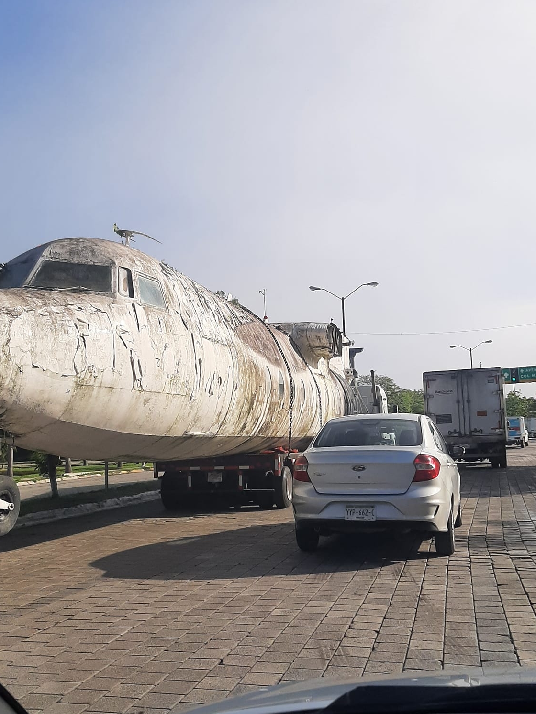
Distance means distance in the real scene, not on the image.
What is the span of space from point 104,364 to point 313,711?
21.4 feet

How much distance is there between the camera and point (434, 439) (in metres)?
9.57

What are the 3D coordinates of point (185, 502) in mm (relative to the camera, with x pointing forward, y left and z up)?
(15478, 1670, -2953)

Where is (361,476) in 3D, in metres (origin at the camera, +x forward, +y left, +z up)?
(8.28, -1.00, -1.29)

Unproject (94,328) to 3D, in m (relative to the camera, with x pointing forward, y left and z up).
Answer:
(8.38, 1.90, 0.31)

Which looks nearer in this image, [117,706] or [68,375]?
[117,706]

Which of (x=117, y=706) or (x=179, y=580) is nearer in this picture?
(x=117, y=706)

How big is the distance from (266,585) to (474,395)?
70.7ft

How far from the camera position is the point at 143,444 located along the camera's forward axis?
10183 millimetres

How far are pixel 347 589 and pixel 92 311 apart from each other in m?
4.09

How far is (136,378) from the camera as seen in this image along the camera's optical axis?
894cm

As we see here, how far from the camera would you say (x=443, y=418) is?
89.9 feet

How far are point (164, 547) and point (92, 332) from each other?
2997 mm

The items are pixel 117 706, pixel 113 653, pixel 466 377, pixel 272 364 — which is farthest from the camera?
pixel 466 377

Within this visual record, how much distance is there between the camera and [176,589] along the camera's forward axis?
6.91 meters

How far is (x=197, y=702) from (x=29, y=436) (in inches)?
201

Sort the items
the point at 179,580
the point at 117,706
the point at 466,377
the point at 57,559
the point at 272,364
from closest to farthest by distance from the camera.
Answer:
the point at 117,706, the point at 179,580, the point at 57,559, the point at 272,364, the point at 466,377

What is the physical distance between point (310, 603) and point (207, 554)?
9.70ft

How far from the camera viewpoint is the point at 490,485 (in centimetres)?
1969

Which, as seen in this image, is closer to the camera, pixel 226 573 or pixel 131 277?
pixel 226 573

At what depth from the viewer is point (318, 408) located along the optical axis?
1756cm

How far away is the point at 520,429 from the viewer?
6691 centimetres

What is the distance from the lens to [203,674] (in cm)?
431
